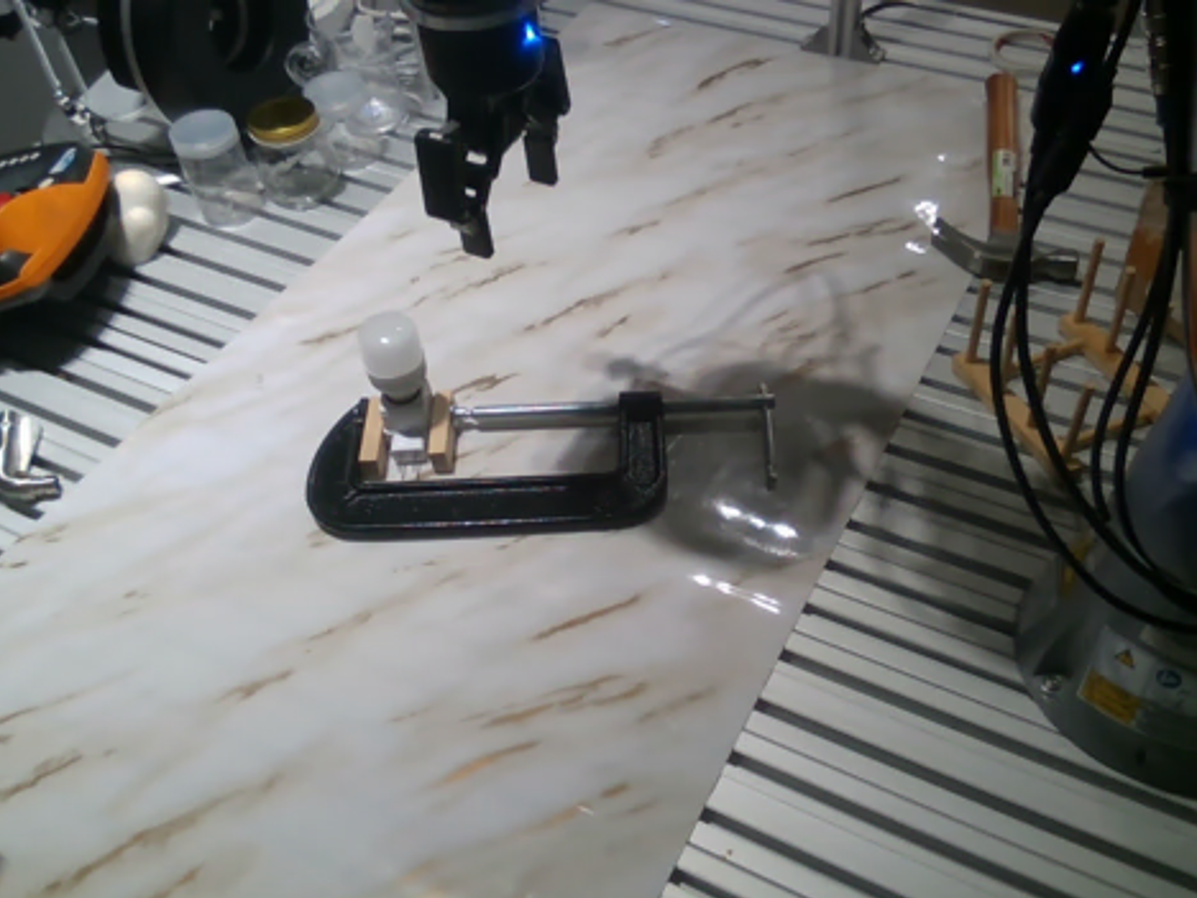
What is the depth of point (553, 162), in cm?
83.9
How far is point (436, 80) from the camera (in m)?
0.73
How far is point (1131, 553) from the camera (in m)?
0.69
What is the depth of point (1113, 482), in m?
0.71
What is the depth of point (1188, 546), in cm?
66.1
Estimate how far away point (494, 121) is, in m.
0.75
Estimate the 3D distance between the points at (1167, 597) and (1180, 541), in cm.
3.4
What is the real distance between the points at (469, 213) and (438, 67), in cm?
9.4
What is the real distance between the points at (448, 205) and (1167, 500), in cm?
47.1
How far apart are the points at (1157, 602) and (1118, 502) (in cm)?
6.2
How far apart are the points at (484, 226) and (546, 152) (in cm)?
8.9
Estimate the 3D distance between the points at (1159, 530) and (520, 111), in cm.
47.7
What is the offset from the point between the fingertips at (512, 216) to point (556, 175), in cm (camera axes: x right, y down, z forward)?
2.9, -3.3, 1.6
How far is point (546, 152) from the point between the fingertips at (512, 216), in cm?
5.1
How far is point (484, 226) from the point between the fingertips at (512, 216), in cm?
5.4
